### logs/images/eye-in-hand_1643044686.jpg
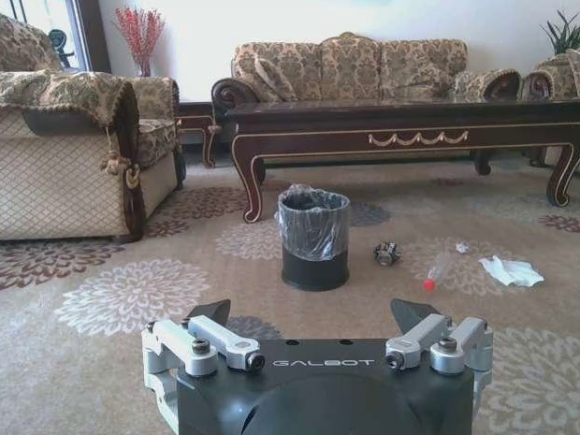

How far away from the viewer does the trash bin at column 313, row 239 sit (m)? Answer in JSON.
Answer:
{"value_m": 1.1}
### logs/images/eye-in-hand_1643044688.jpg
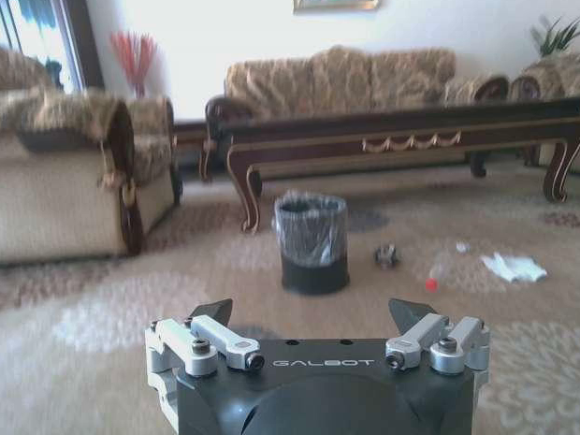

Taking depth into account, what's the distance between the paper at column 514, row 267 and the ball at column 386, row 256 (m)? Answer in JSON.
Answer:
{"value_m": 0.4}
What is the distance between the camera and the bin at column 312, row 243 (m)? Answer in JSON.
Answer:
{"value_m": 1.1}
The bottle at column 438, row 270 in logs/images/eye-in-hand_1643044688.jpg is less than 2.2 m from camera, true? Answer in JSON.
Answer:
{"value": true}
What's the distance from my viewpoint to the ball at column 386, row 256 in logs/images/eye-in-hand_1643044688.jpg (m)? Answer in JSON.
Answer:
{"value_m": 1.3}
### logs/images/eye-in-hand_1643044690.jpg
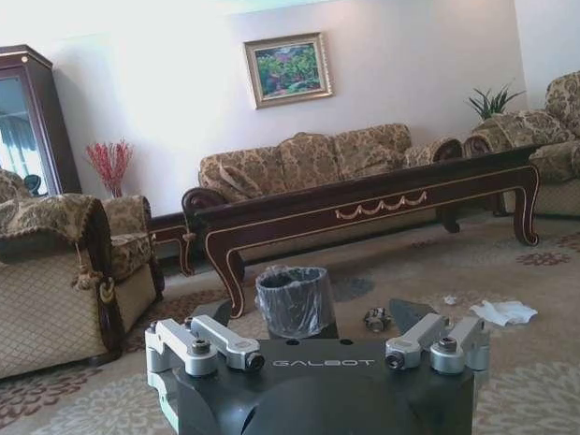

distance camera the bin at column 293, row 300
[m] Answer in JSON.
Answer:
{"value_m": 1.0}
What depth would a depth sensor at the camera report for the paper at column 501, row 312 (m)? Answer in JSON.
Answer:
{"value_m": 1.2}
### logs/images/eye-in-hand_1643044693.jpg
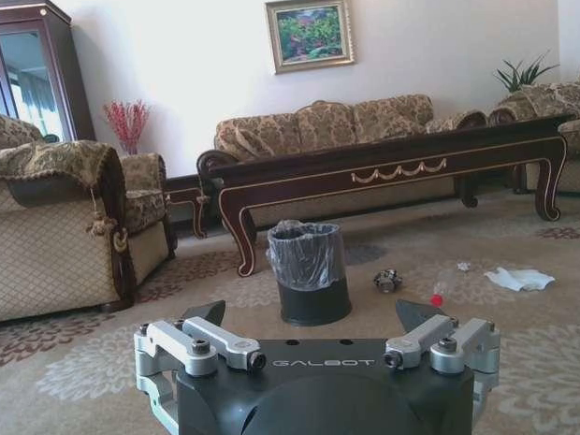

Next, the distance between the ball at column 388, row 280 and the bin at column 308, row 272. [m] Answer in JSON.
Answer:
{"value_m": 0.3}
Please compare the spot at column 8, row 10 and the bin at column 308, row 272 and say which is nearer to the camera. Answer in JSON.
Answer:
{"value": "bin at column 308, row 272"}
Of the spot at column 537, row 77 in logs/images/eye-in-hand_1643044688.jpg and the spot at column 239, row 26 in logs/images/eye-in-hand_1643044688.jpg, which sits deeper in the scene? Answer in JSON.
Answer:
{"value": "spot at column 239, row 26 in logs/images/eye-in-hand_1643044688.jpg"}
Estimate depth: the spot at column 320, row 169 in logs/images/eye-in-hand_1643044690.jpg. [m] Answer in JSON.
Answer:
{"value_m": 3.5}
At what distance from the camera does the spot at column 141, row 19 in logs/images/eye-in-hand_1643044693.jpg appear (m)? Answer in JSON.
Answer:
{"value_m": 3.4}
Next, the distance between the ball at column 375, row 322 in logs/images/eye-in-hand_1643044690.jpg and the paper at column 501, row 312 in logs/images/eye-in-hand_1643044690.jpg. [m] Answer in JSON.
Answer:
{"value_m": 0.4}
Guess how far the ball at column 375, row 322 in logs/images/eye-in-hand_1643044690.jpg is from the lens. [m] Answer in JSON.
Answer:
{"value_m": 1.2}
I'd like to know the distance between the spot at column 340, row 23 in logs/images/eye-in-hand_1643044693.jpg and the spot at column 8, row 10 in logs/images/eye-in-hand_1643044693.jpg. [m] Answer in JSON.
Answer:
{"value_m": 2.8}
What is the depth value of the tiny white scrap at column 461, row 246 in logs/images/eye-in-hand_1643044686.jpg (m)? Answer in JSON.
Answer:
{"value_m": 1.4}
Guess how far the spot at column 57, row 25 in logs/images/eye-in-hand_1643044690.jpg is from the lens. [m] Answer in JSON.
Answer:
{"value_m": 3.4}
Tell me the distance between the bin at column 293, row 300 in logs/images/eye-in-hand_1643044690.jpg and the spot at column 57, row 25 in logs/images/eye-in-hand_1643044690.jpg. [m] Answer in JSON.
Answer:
{"value_m": 3.7}
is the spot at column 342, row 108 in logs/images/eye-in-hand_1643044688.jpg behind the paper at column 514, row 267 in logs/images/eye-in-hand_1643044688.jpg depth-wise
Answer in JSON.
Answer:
{"value": true}
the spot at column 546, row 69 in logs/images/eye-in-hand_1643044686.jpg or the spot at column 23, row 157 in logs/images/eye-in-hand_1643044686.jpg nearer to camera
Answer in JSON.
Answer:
{"value": "spot at column 23, row 157 in logs/images/eye-in-hand_1643044686.jpg"}
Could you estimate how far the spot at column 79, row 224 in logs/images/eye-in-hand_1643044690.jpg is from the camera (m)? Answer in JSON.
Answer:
{"value_m": 1.3}
